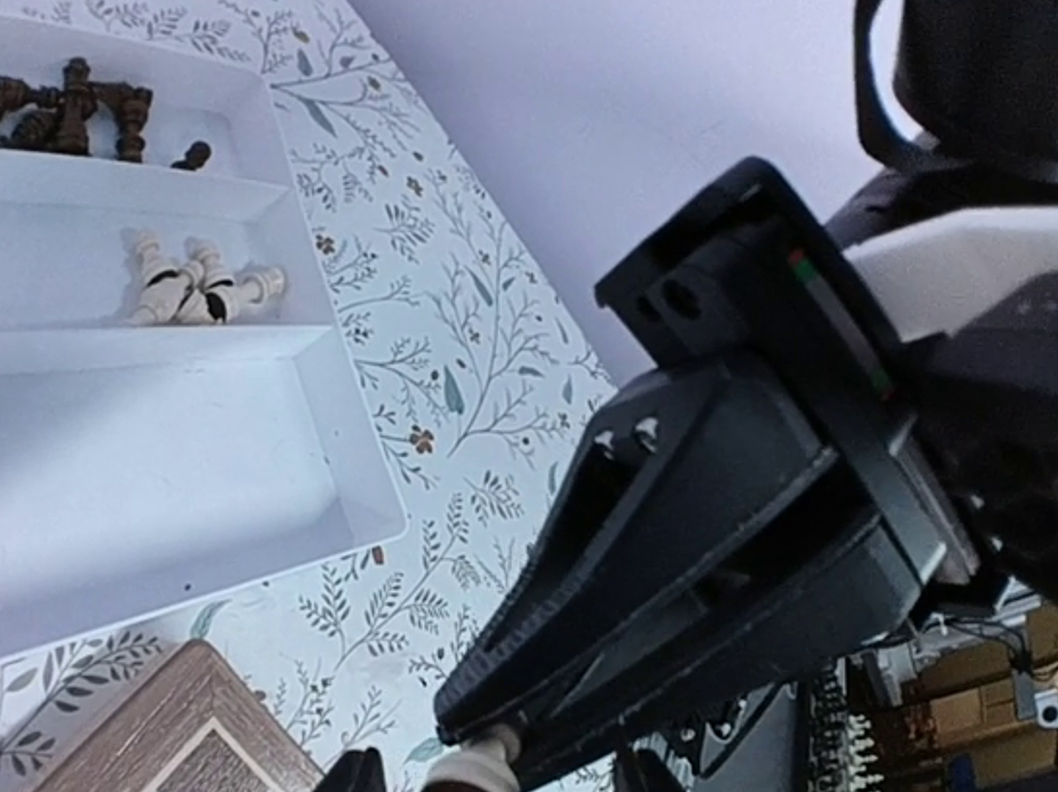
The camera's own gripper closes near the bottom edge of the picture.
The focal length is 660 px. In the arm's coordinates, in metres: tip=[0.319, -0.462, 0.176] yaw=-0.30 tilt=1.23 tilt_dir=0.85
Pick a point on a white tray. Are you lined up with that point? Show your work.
White tray: at (97, 473)
Where the gripper would land if lowered straight down: (500, 778)
Gap right in the picture ≈ -0.039 m
Gap up in the picture ≈ 0.102 m
Picture right, in the arm's axes = (cos(yaw), sin(yaw)) = (cos(-0.30), sin(-0.30)) = (0.955, -0.296)
Picture up, in the arm's axes = (-sin(yaw), cos(yaw)) = (0.296, 0.955)
Move = gap right × picture right + gap up × picture up = -0.039 × (0.955, -0.296) + 0.102 × (0.296, 0.955) = (-0.007, 0.109) m
New position = tip + move = (0.319, -0.462) + (-0.007, 0.109) = (0.312, -0.353) m
Length of the move = √((-0.007)² + 0.109²) = 0.109 m
Lined up (within 0.02 m)? 0.109 ≥ 0.02, so no
